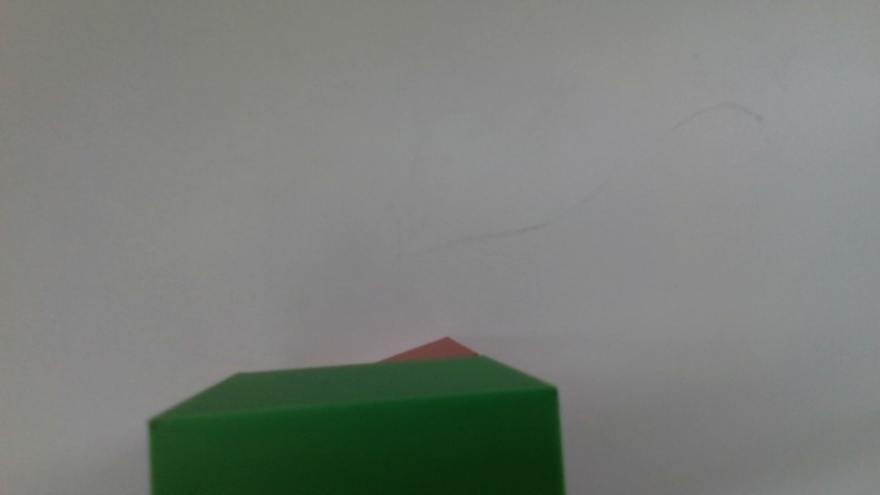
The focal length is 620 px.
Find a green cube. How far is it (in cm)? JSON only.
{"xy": [358, 433], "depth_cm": 9.3}
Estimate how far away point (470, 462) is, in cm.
9.7
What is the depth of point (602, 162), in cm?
17.3
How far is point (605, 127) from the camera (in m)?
0.174
